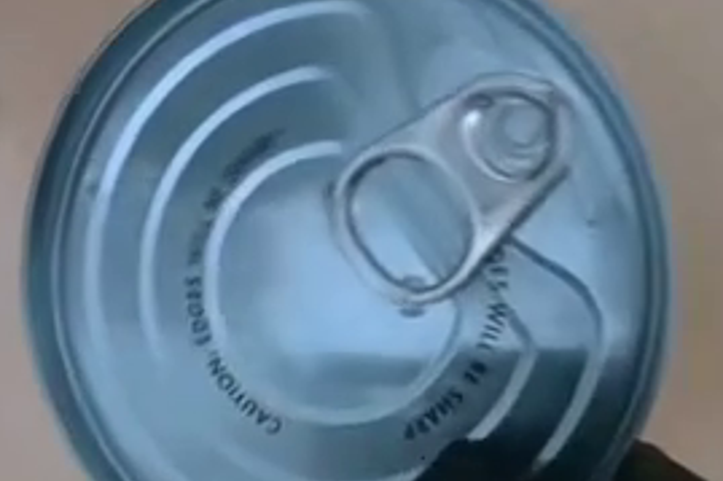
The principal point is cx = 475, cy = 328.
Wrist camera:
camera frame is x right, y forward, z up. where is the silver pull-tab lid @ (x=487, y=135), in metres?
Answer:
(0.001, 0.105, 0.023)
